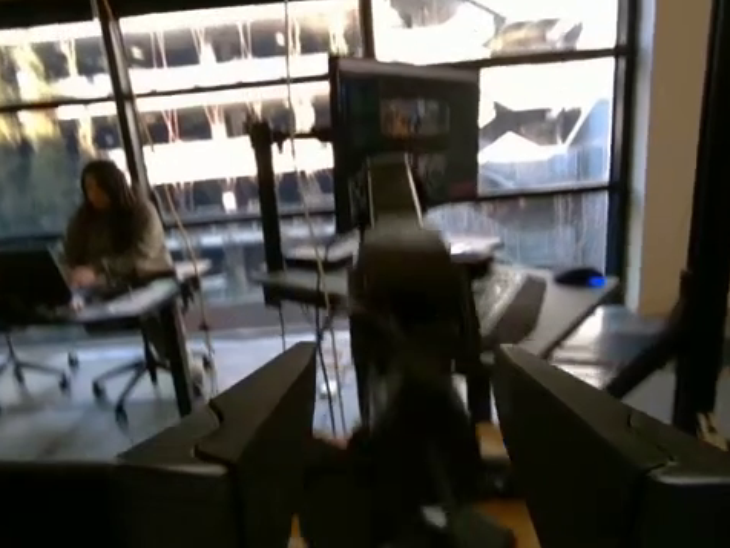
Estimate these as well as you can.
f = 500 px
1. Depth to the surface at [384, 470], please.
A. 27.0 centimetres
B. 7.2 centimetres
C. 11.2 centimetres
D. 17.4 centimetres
A
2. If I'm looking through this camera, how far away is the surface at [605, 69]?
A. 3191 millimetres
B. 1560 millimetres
A
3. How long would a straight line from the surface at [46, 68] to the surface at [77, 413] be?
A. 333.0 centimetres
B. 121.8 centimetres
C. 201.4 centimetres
C
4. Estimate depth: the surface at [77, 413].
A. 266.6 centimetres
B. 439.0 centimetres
A
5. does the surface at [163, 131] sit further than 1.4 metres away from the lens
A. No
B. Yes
B
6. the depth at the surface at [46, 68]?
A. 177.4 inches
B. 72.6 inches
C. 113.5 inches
C
